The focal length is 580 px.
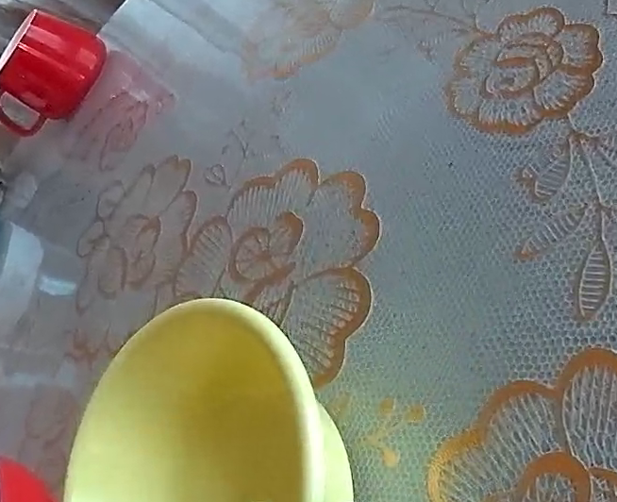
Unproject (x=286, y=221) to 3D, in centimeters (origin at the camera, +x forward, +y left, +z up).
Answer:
(21.9, 0.8, 1.1)

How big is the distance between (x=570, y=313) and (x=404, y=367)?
0.049 m

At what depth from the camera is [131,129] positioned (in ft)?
1.208

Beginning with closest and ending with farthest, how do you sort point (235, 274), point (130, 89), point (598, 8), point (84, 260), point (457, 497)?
point (457, 497), point (598, 8), point (235, 274), point (84, 260), point (130, 89)

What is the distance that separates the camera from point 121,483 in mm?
173

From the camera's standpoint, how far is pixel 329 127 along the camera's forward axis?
226 millimetres

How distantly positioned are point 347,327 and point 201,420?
0.179 ft

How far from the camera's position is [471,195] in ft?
0.550

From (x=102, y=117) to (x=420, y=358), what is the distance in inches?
14.04

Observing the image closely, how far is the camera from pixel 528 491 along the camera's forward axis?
117mm

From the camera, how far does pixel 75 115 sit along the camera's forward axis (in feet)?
1.585

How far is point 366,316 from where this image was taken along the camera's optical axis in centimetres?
17.4

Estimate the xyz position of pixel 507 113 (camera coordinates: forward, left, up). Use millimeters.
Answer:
(171, -61, 45)

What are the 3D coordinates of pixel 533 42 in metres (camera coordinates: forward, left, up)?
(0.176, -0.074, 0.073)

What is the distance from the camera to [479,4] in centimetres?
20.2

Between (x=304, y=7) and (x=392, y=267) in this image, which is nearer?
(x=392, y=267)

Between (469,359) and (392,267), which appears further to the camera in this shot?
(392,267)

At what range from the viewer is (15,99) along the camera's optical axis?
510 millimetres

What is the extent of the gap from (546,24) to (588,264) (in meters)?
0.092

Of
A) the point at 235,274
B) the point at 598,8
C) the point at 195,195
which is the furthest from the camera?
the point at 195,195

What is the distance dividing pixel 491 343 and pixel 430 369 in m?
0.019

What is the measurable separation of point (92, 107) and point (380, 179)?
346 mm

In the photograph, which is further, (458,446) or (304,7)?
(304,7)
